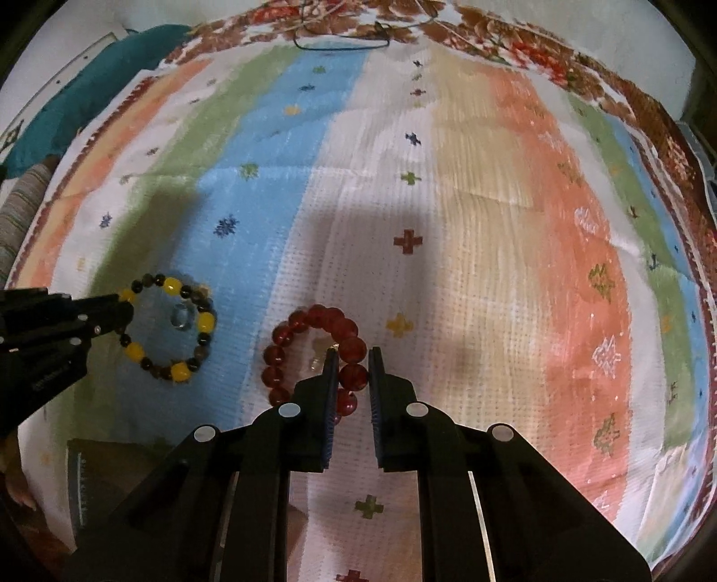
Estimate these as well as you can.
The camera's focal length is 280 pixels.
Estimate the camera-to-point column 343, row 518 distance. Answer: Around 12.1cm.
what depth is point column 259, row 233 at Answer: Around 19.4cm.
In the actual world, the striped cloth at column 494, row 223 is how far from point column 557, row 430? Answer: Around 16.3cm.
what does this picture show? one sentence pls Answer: Two black robot grippers at two beaded bracelets, one red and one black and yellow, over a striped cloth.
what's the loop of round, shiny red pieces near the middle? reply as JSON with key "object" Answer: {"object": "beaded bracelet"}
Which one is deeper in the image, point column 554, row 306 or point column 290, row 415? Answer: Point column 554, row 306.
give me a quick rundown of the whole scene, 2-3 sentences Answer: Black gripper jaws reach in from the bottom, right at a bracelet of red round beads over a multicoloured striped cloth. To the left, another black gripper is at a bracelet of black and yellow beads. A brown floral fabric runs along the far edge, with a teal item at the upper left.
